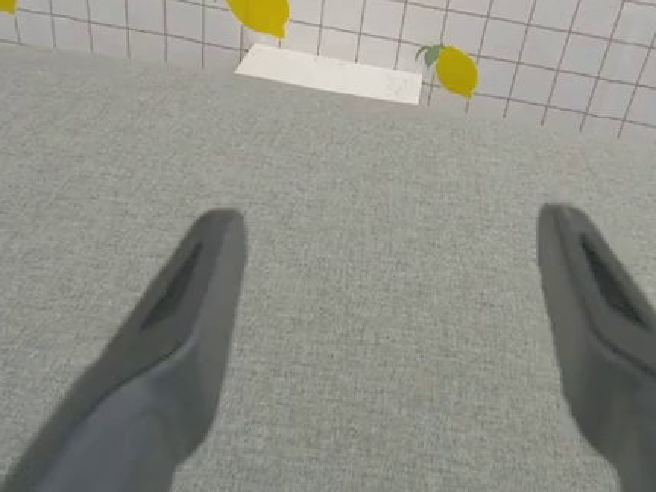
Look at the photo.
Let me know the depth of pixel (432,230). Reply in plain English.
The camera is 30.0 cm from pixel (432,230).

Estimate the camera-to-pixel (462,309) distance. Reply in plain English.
26.5 cm from the camera.

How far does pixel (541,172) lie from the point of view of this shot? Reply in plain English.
The depth is 35.0 cm.

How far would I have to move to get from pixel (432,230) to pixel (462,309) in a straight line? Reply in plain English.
Somewhere around 4.6 cm.

